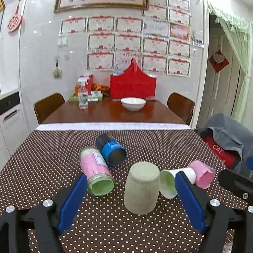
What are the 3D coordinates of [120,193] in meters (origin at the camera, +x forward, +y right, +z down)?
(0.331, -0.017, 0.168)

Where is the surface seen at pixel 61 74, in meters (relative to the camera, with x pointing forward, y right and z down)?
(1.290, -0.660, -0.538)

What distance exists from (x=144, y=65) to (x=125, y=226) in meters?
1.397

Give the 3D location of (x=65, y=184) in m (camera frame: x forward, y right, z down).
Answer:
(0.341, -0.166, 0.153)

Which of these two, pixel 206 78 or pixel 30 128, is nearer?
pixel 30 128

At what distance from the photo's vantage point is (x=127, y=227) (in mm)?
243

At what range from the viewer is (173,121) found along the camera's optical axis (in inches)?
31.74

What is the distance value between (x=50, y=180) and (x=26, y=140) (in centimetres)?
29.9

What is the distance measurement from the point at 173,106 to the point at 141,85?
1.139ft

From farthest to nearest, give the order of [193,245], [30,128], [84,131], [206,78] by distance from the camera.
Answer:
[206,78], [30,128], [84,131], [193,245]

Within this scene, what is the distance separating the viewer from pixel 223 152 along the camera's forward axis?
0.673 meters

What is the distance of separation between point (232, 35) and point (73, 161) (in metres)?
2.167

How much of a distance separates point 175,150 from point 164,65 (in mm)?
1145

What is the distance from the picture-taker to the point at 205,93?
235.4 centimetres

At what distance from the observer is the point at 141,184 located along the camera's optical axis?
9.69 inches

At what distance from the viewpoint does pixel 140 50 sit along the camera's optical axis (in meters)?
1.290

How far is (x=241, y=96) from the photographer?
5.219ft

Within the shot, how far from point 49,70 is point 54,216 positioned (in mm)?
1547

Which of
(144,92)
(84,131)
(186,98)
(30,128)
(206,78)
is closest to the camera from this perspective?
(84,131)

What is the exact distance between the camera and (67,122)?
0.719 meters

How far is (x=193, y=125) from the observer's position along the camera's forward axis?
5.624ft

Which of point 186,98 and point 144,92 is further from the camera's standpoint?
point 144,92

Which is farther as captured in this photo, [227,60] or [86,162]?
[227,60]
